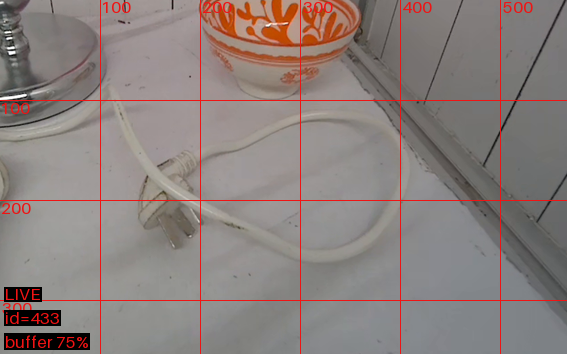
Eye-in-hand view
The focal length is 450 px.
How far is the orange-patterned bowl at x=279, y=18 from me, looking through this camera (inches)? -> 14.7
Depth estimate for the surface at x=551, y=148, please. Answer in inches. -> 13.4
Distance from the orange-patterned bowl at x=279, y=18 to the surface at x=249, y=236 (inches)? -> 7.5
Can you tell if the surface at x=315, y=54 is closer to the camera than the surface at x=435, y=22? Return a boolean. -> True
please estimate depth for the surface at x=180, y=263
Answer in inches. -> 9.4
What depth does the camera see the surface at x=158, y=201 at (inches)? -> 9.1
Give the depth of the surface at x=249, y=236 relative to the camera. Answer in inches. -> 10.2
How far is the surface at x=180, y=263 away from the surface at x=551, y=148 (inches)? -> 9.6
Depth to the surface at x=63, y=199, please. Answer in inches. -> 10.0
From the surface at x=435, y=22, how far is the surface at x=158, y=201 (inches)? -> 11.7
